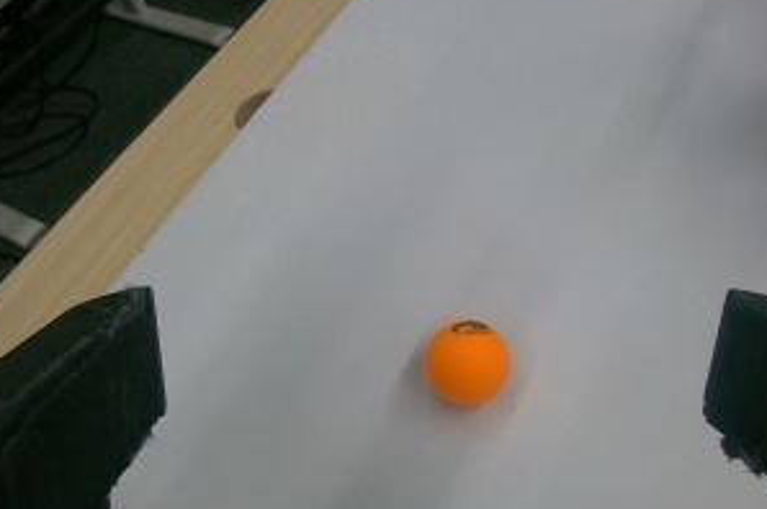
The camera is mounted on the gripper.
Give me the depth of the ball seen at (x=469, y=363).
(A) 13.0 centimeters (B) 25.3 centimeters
(B)
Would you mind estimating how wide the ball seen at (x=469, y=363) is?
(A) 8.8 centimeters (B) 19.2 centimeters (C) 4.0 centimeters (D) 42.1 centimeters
(C)
